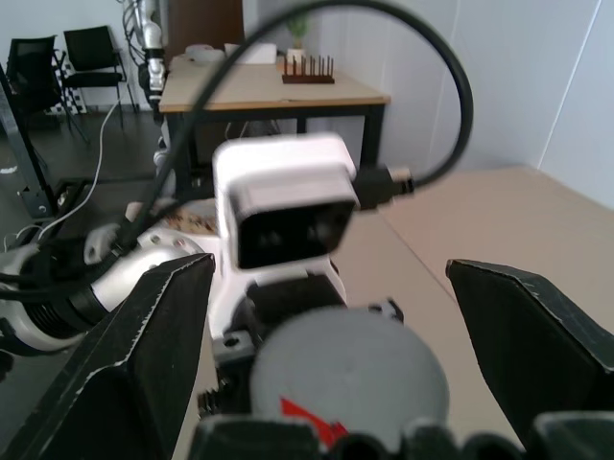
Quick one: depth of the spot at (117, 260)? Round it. The depth is 8 in.
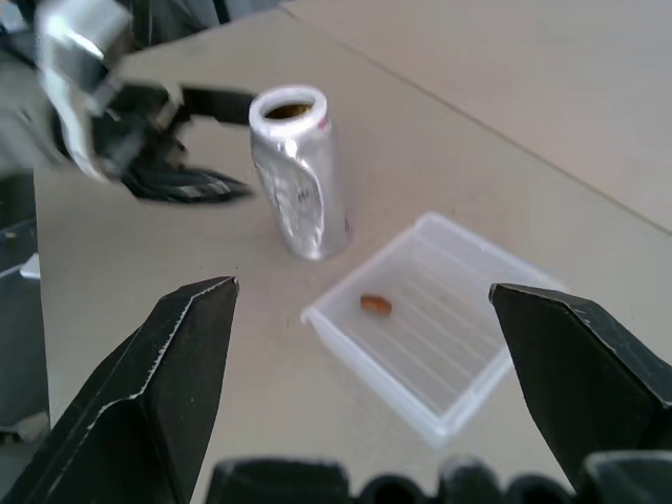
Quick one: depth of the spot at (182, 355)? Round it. The depth is 3 in.
